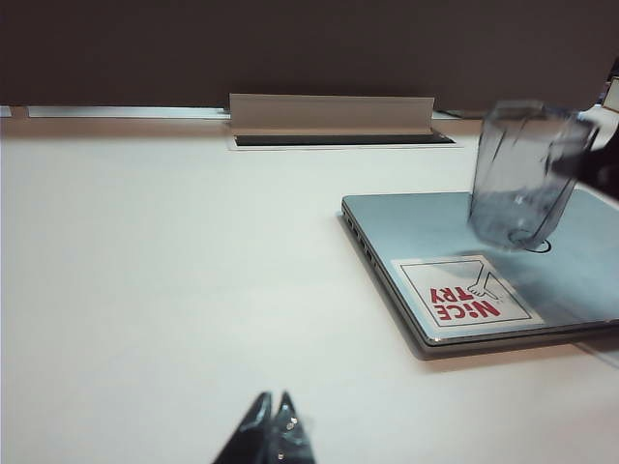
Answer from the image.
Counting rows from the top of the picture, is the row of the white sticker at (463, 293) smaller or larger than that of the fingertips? smaller
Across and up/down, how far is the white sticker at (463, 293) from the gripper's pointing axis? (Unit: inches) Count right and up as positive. [+4.9, -5.4]
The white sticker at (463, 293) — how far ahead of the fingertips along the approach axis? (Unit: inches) 8.9
